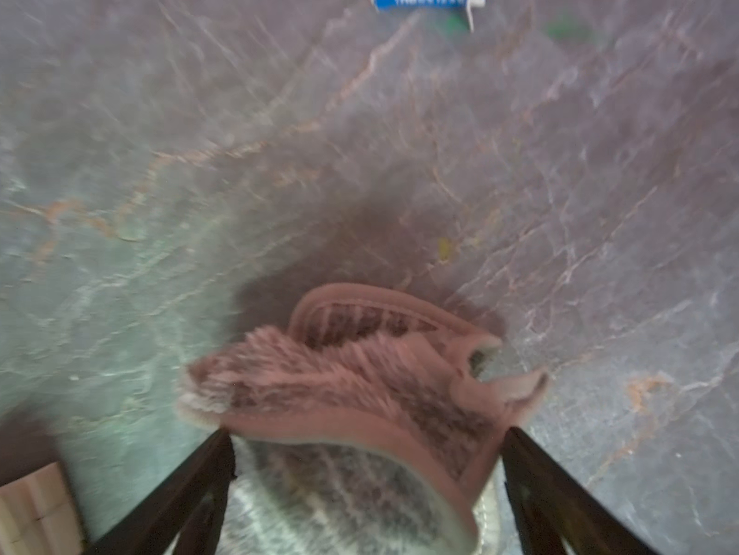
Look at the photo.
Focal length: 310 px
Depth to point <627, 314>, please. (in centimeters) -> Approximately 13.6 cm.
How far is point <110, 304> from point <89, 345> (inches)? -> approx 0.8 in
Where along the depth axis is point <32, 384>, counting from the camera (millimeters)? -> About 134 mm.
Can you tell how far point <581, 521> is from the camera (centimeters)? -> Its depth is about 6.3 cm.
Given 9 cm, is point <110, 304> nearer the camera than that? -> no
